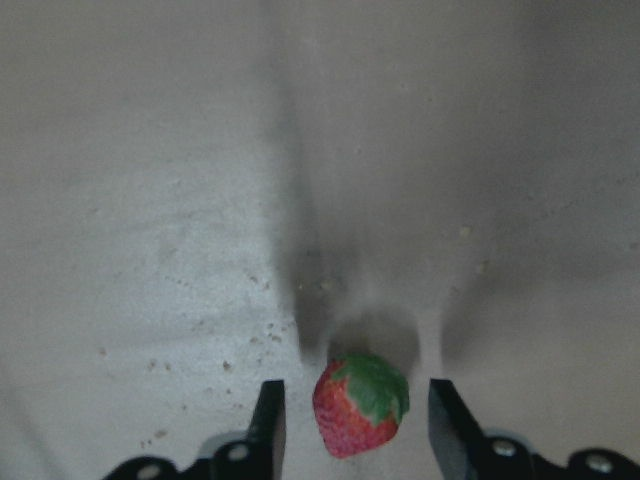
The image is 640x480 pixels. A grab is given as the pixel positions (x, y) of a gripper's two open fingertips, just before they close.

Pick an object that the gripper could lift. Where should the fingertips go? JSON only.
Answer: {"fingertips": [[284, 392], [440, 387]]}

